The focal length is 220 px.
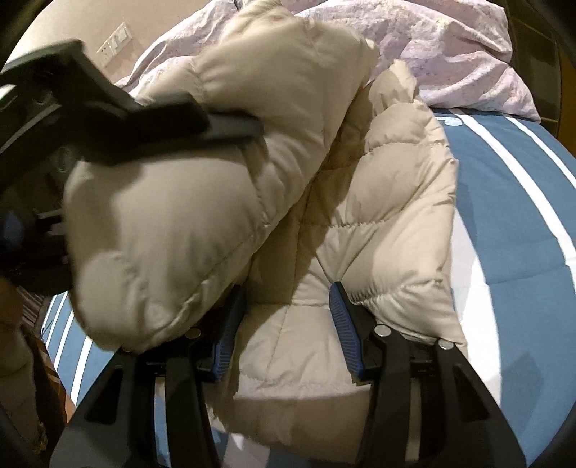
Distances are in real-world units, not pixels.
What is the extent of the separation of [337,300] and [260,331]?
0.136 feet

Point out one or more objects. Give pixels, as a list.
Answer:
- lilac duvet (468, 50)

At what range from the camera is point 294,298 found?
119 mm

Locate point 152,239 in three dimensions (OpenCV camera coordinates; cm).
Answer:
(-3.8, 0.2, 5.4)

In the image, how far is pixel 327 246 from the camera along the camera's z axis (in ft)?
0.389

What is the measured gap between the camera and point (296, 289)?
12.0cm

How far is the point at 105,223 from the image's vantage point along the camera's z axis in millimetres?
49

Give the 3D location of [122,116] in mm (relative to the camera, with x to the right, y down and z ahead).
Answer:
(-45, -32, 42)

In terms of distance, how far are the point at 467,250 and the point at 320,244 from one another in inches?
4.26

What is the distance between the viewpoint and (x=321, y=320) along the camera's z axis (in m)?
0.108

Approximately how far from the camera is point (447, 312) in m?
0.065

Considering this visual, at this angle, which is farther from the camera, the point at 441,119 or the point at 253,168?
the point at 441,119

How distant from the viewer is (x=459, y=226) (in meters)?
0.132

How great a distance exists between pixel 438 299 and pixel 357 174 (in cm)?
7.7

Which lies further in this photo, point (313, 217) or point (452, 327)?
point (313, 217)

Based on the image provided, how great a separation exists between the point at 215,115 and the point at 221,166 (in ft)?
0.061

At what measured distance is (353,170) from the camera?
11.5 cm

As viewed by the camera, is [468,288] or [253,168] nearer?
[253,168]
